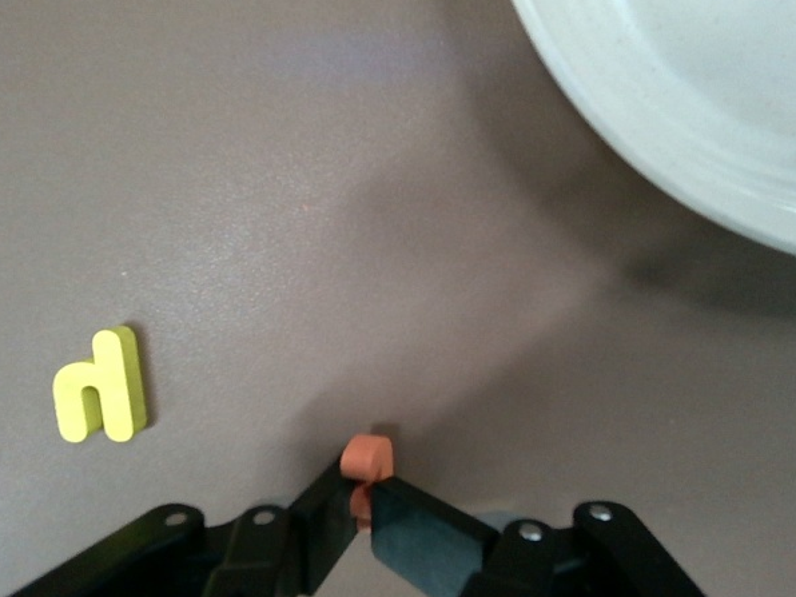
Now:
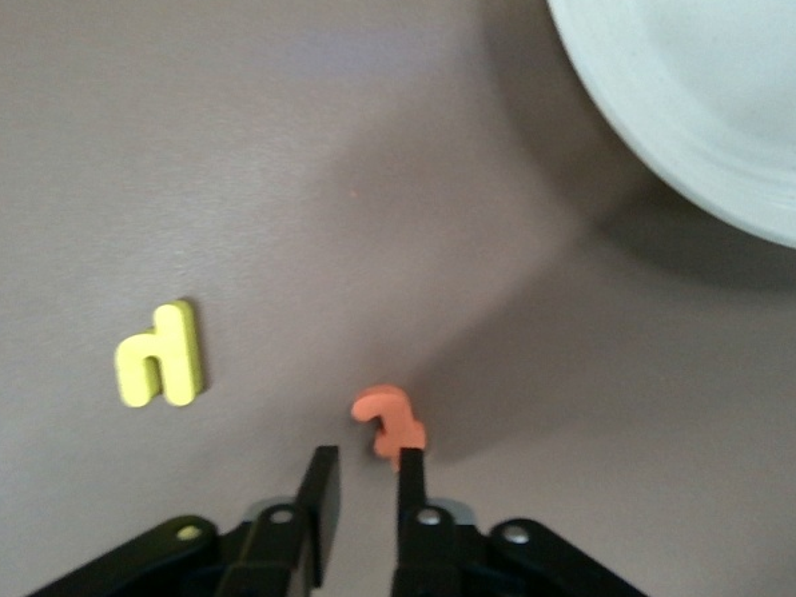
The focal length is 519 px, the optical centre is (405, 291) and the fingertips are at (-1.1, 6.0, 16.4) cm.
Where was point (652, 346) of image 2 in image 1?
[661, 386]
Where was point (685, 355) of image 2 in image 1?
[700, 396]
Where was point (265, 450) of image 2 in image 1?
[217, 493]
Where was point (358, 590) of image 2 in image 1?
out of view
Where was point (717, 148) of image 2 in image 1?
[726, 148]
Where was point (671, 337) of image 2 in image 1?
[682, 374]
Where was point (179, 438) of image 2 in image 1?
[122, 478]
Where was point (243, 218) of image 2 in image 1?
[199, 238]
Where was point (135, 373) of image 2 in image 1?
[73, 404]
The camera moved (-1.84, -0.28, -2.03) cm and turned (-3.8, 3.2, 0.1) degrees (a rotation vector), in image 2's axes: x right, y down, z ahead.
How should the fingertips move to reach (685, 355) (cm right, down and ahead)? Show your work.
Same point in image 1: (700, 396)
Lens distortion: small
Without the rotation = (700, 396) rotated by (3.8, -3.2, -0.1) degrees = (660, 358)
Shift in x = 660 - 685 = -25 px
Pixels from centre = 660 - 405 = 255 px
Depth = (focal length · move right - pixels from centre · move ahead) / shift = (519 · (-1.84) - 255 · (-2.03)) / (-25) = (-954.96 - (-517.65)) / (-25) = -437.31 / (-25) = 17.5 cm
Right of the camera ≈ 9.6 cm
Down from the camera ≈ 2.2 cm
Offset = (right, down, depth) - fingertips = (9.6, 2.2, 17.5) - (-1.1, 6.0, 16.4) = (10.7, -3.8, 1.1) cm
Would the fingertips close on that exact spot? no
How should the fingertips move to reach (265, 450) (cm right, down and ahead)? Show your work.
Same point in image 1: (217, 493)
Lens distortion: small
Without the rotation = (217, 493) rotated by (3.8, -3.2, -0.1) degrees = (189, 459)
Shift in x = 189 - 265 = -76 px
Pixels from centre = 189 - 405 = -216 px
Depth = (focal length · move right - pixels from centre · move ahead) / shift = (519 · (-1.84) - (-216) · (-2.03)) / (-76) = (-954.96 - 438.48) / (-76) = -1393.44 / (-76) = 18.3 cm
Right of the camera = (x - centre x) · depth / focal length = (265 - 405) · 18.3 / 519 = -4.9 cm
Down from the camera = (y - centre y) · depth / focal length = (450 - 291) · 18.3 / 519 = 5.6 cm
Offset = (right, down, depth) - fingertips = (-4.9, 5.6, 18.3) - (-1.1, 6.0, 16.4) = (-3.8, -0.4, 1.9) cm
Would the fingertips close on that exact spot? no
